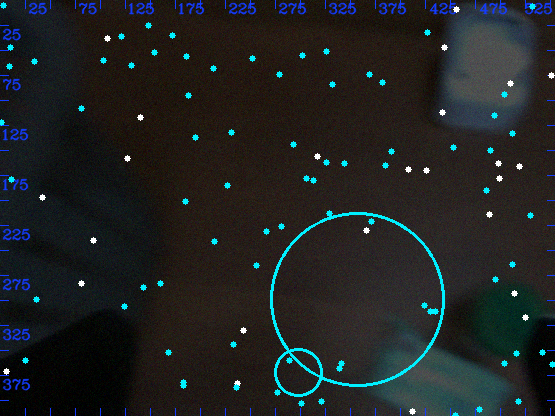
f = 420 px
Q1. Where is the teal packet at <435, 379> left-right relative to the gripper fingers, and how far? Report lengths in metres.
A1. Right 0.110m.

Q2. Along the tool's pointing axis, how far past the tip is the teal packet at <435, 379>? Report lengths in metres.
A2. 0.218m.

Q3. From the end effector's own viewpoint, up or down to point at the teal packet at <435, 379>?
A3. Down.

